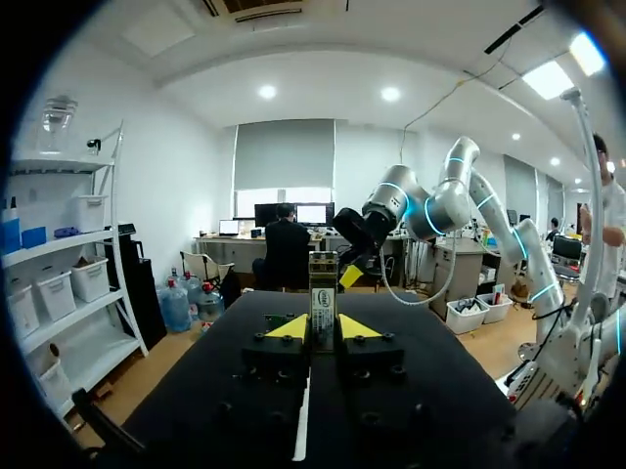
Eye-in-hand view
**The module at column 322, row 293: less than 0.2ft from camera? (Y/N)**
N

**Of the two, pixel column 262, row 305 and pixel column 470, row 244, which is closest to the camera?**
pixel column 262, row 305

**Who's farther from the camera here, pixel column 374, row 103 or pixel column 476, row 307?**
pixel column 374, row 103

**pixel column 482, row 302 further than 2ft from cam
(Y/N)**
Y

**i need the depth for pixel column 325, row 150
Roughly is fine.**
10ft

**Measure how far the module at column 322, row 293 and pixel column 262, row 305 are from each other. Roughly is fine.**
2ft

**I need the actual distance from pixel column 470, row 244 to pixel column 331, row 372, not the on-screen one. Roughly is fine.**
8ft

